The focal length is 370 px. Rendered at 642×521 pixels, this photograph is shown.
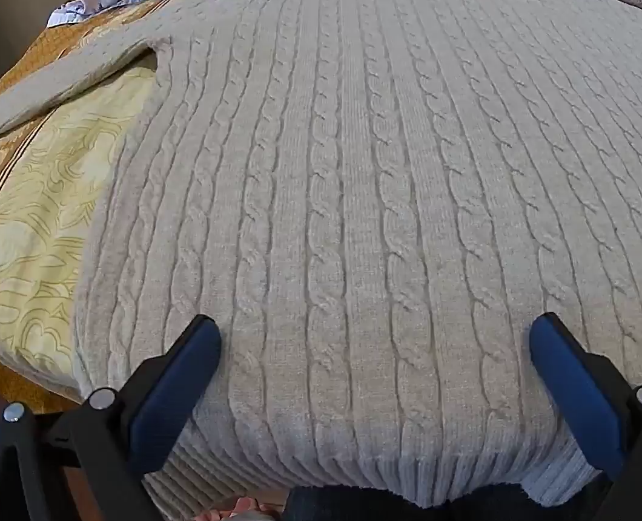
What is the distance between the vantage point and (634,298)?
0.097 meters

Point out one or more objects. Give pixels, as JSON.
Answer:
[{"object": "yellow patterned sheet", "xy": [22, 235]}, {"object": "beige cable-knit sweater", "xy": [409, 198]}]

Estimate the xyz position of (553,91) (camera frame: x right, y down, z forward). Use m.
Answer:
(0.127, -0.092, 0.159)

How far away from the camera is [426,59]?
18.3 centimetres

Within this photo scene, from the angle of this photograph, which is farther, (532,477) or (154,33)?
(154,33)

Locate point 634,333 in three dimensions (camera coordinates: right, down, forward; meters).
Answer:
(0.104, 0.029, 0.091)

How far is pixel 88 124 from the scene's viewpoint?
19.4 cm

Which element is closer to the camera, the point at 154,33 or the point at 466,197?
the point at 466,197

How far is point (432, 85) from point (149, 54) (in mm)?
207

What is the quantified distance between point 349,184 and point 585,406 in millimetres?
110

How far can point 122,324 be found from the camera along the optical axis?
0.398 feet

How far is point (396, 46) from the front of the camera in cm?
19.3

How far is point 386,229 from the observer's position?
0.418 ft

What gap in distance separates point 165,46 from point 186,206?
145 millimetres

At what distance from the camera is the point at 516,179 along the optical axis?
0.425ft

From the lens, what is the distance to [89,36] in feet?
1.019

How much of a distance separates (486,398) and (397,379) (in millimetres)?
28

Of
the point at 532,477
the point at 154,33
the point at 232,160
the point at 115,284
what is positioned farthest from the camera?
the point at 154,33
